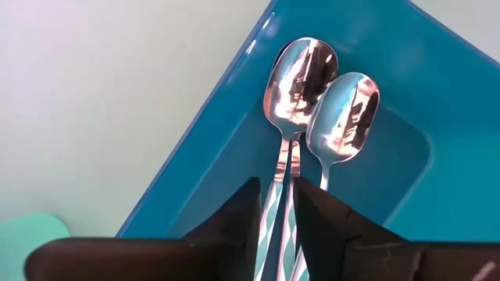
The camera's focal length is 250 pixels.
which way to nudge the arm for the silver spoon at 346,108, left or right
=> right
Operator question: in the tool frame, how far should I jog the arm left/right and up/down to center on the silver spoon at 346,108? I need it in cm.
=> 3.7 cm right, 2.8 cm up
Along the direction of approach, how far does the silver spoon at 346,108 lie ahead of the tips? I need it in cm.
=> ~2.9 cm
